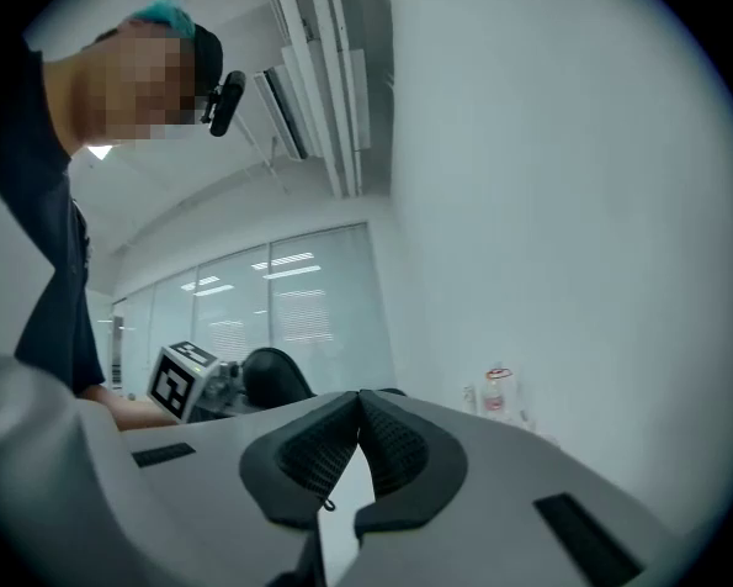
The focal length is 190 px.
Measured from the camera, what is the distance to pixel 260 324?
1.715m

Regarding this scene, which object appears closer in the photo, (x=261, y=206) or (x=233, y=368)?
(x=233, y=368)

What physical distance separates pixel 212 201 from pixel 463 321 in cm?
356.5

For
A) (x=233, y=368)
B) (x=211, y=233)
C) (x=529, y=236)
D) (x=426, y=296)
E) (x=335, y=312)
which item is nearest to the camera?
(x=233, y=368)

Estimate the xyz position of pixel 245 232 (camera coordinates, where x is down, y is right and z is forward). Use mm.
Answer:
(-770, -1492, 2008)

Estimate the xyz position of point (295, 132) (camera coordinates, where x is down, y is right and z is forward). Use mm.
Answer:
(-1450, -624, 1306)

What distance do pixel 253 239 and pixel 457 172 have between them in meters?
2.182

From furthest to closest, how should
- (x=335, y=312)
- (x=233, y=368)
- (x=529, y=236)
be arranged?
(x=335, y=312), (x=529, y=236), (x=233, y=368)

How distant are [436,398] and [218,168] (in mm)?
3545

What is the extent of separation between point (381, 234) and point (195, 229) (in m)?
2.744

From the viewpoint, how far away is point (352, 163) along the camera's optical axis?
5.292 ft

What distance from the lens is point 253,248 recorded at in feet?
6.428

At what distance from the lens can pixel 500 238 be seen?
1.538ft

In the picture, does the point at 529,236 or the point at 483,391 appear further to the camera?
the point at 483,391

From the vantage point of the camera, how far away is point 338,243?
6.253 feet

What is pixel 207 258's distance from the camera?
1941 millimetres

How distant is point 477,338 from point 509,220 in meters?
0.449

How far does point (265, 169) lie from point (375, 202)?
173.9 centimetres

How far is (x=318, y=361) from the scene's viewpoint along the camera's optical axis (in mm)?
1589

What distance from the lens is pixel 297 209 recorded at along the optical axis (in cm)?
205.8

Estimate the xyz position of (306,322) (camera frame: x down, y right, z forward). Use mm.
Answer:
(274, -572, 1697)

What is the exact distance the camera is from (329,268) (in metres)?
1.835

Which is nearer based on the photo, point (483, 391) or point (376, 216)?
point (483, 391)
